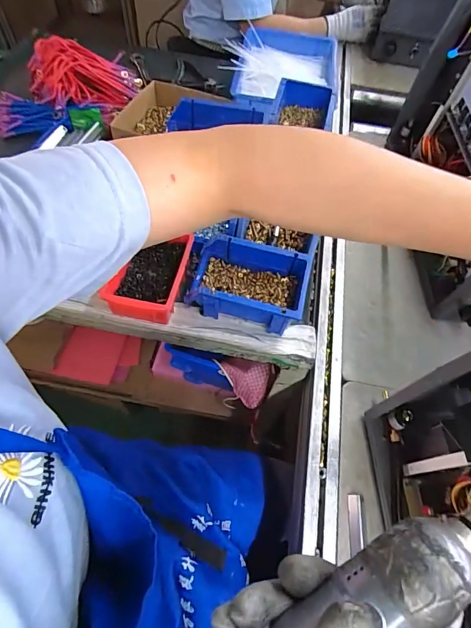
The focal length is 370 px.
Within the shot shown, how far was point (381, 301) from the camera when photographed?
0.61 metres

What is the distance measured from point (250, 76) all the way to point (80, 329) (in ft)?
2.23

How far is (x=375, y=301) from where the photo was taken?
606 mm

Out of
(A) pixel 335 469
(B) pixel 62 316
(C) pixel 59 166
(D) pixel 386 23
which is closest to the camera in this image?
(C) pixel 59 166

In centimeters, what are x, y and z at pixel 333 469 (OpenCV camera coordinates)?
(12.7, 20.2, 48.0)

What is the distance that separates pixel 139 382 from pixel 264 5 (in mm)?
994

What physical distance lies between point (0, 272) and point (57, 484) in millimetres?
155

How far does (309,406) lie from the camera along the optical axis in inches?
20.18

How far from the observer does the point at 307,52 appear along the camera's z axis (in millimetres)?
853

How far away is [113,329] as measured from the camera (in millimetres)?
538

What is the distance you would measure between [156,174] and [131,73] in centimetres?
77.8

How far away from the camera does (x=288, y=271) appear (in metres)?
0.54

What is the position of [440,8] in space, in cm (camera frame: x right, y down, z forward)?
(49.1, -73.4, 87.3)

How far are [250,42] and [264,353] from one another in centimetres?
73.8

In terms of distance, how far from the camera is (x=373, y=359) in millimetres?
553

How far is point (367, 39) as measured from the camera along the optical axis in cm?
100.4

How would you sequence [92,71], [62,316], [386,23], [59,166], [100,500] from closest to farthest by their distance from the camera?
[59,166] → [100,500] → [62,316] → [92,71] → [386,23]

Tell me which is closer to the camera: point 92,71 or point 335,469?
point 335,469

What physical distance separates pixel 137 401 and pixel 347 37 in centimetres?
111.9

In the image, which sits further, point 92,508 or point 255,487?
point 255,487

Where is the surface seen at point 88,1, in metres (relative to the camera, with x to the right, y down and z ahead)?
(-0.800, -1.699, 1.956)

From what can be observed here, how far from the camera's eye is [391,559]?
7.06 inches

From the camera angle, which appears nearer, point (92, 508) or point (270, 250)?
point (92, 508)
